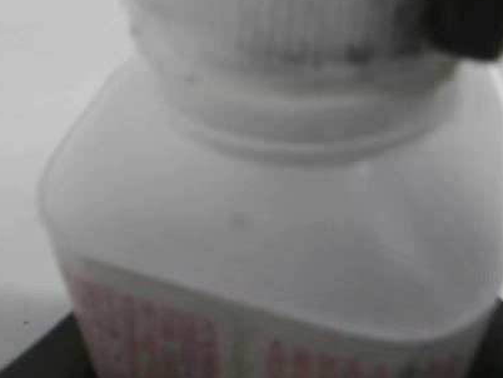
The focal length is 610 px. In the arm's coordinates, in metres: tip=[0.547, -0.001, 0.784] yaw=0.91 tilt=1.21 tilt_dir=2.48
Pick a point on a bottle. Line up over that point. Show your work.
Bottle: pixel (328, 198)
Going straight down, the gripper lands at: (284, 360)
Error right in the picture ≈ 0.013 m
Error up in the picture ≈ 0.044 m
Picture right, in the arm's axes = (cos(yaw), sin(yaw)) = (cos(0.91), sin(0.91)) = (0.614, 0.790)
Picture up, in the arm's axes = (-sin(yaw), cos(yaw)) = (-0.790, 0.614)
Move = error right * picture right + error up * picture up = 0.013 * (0.614, 0.790) + 0.044 * (-0.790, 0.614) = (-0.027, 0.037) m
Target = tip + move = (0.547, -0.001) + (-0.027, 0.037) = (0.520, 0.036) m
Distance to move = sqrt((-0.027)^2 + 0.037^2) = 0.046 m
Lined up before the move (within 0.02 m)? 0.046 >= 0.02, so no
